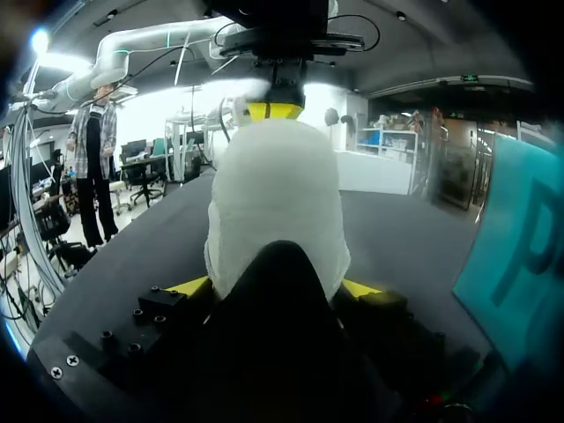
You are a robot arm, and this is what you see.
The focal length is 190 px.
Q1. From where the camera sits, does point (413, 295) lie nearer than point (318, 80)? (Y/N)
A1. Y.

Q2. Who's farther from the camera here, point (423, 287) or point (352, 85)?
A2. Point (352, 85).

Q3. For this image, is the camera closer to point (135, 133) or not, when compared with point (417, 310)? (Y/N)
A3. N.

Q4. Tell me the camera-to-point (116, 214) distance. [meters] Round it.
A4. Approx. 2.1 meters.

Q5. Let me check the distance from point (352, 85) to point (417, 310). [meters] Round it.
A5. Approx. 5.7 meters.

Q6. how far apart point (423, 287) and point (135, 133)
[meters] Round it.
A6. Approx. 5.3 meters.

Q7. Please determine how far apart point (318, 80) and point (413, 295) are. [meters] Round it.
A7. Approx. 5.2 meters.

